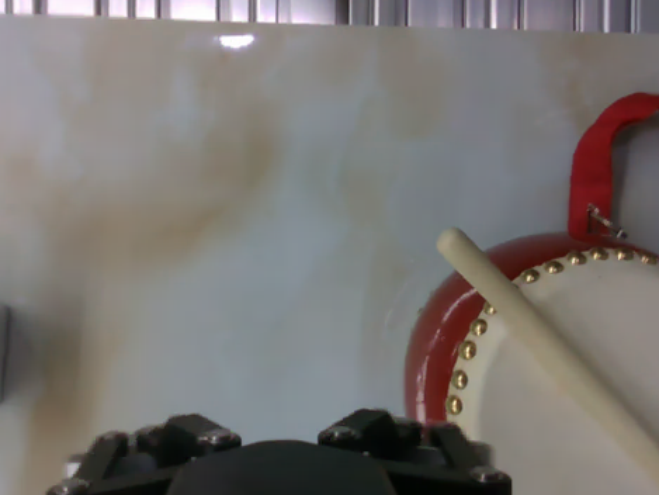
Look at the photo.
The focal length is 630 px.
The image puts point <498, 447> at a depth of 32 cm.
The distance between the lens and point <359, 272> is 42 cm.
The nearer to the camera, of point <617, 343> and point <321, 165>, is point <617, 343>.
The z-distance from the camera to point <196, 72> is 41 cm.
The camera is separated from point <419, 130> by 42 cm.
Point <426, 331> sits 38 cm from the camera.
